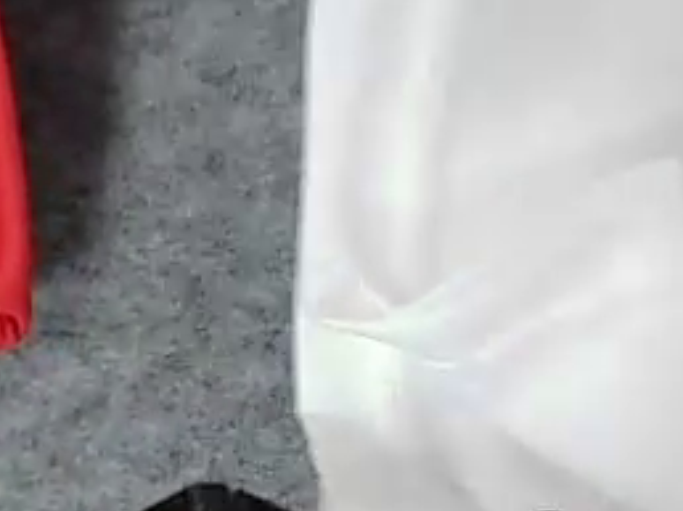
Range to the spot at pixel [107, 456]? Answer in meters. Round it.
Roughly 0.20 meters from the viewpoint.
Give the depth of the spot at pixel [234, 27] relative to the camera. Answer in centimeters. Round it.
16 centimeters, roughly.
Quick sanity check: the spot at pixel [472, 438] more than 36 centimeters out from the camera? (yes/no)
No.
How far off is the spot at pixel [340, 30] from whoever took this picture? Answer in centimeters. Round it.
Around 16 centimeters.
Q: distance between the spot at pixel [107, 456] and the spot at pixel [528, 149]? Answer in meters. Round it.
About 0.09 meters.
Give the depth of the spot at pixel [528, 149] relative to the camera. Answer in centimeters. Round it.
The camera is 17 centimeters from the spot at pixel [528, 149].
